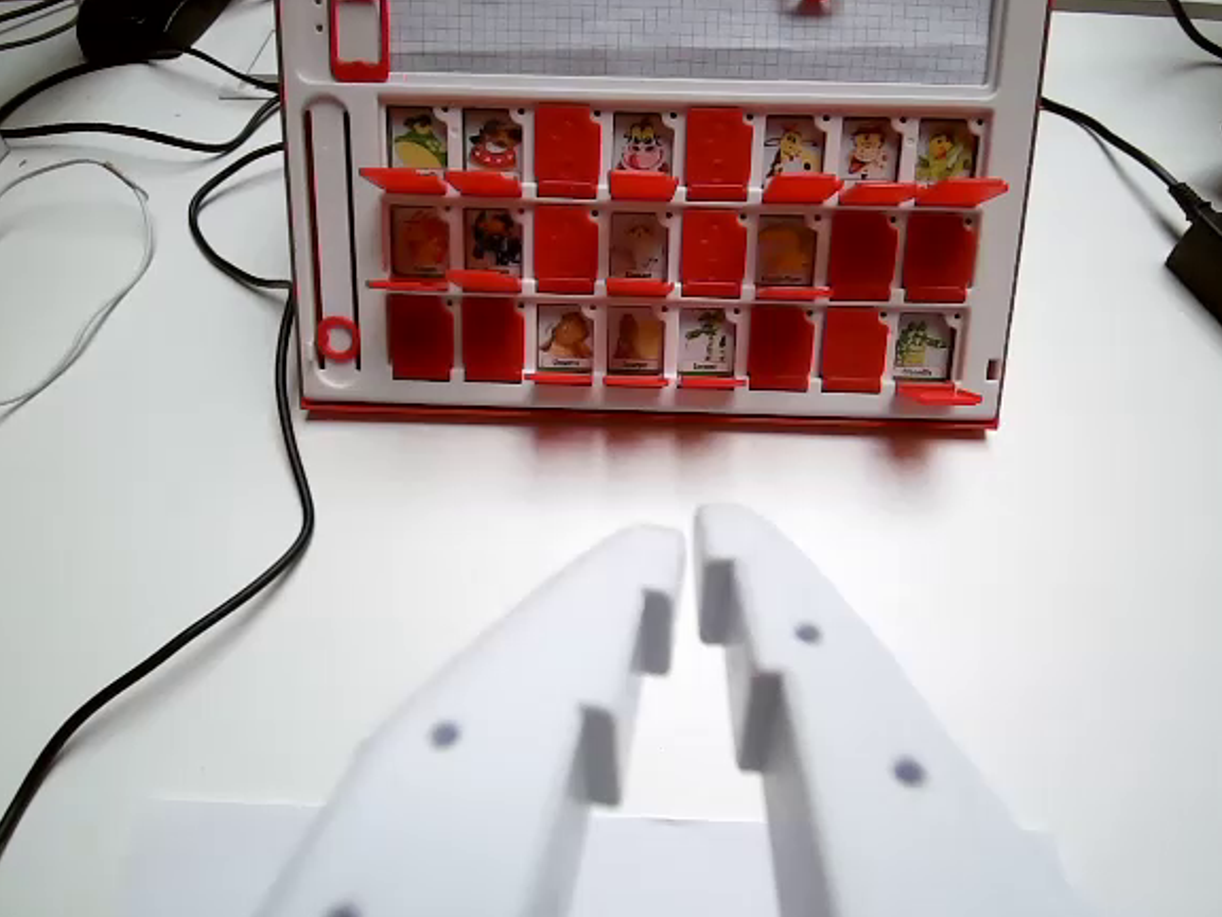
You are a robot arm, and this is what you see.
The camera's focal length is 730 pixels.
**Question:** Camera-wise, the eighth or the white sheet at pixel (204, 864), which is closer?
**Answer:** The white sheet

**Question:** Would the eighth make it through a 0.04 metres-wide passage? (yes/no)
**Answer:** Yes

**Question:** Let me know the depth of the red flap board. [m]
**Answer:** Roughly 0.328 metres

